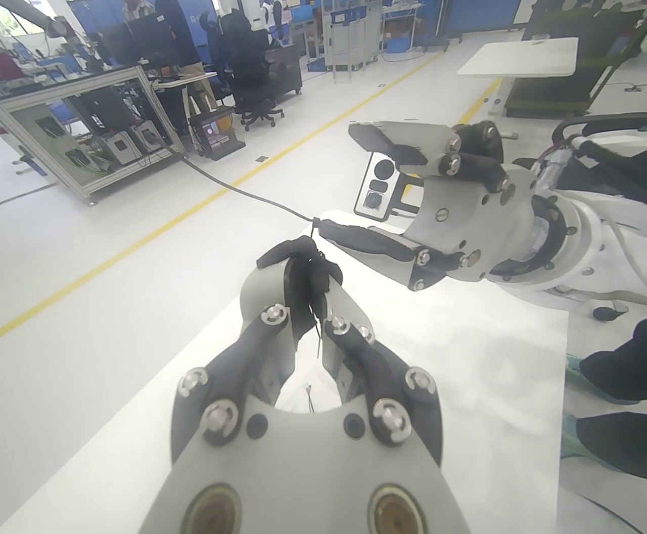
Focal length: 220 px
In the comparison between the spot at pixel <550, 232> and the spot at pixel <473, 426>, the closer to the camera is the spot at pixel <550, 232>.
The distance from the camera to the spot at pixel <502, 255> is 0.15 metres.
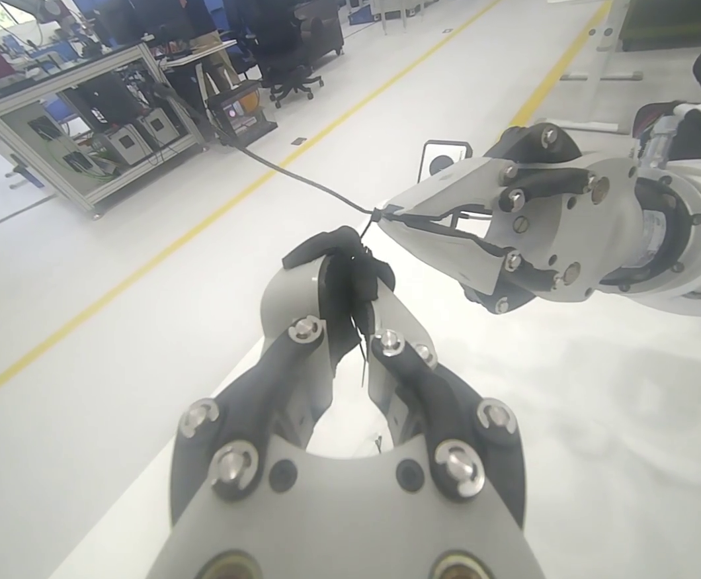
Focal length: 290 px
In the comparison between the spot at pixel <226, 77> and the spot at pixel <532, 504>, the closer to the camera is the spot at pixel <532, 504>.
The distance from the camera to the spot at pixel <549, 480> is 0.34 metres.
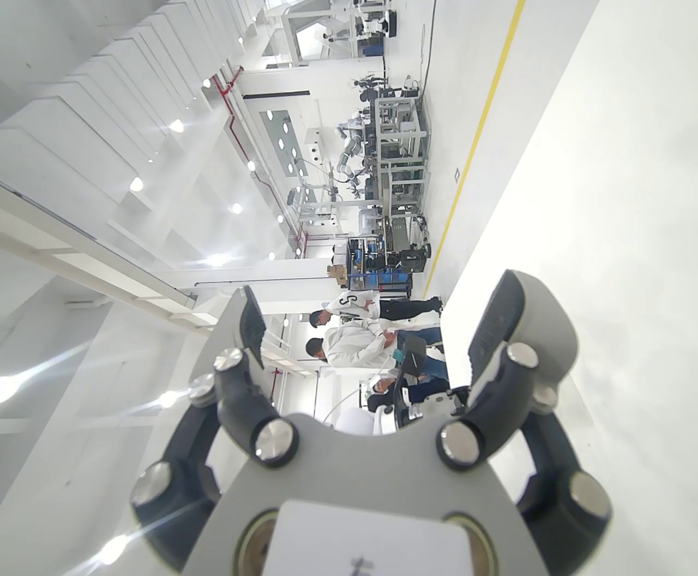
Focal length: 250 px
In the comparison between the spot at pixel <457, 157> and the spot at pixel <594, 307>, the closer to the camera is the spot at pixel <594, 307>.
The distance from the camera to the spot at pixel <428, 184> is 3.78 metres.
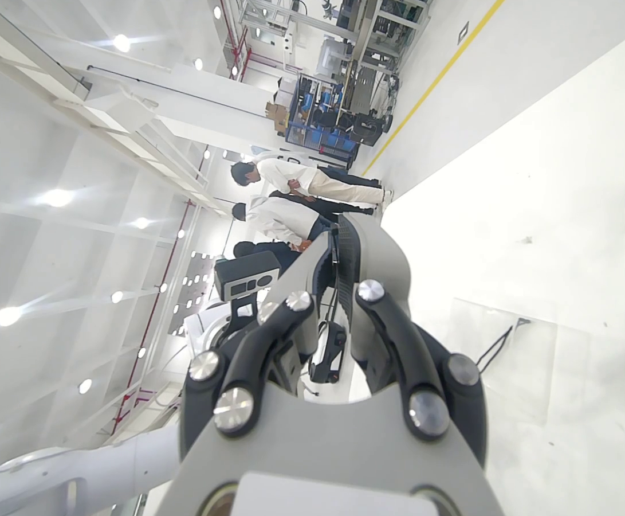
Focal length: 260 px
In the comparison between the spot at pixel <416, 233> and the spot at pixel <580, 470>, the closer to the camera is the spot at pixel <580, 470>.
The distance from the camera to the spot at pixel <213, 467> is 0.06 metres.
